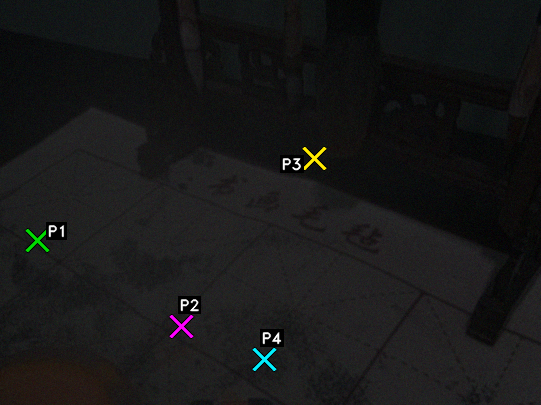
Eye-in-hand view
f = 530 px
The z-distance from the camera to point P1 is 0.35 meters.
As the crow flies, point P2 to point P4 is 0.05 meters.
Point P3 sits 0.40 meters from the camera.
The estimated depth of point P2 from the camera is 0.29 meters.
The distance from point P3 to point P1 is 0.21 meters.
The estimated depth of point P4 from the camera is 0.27 meters.
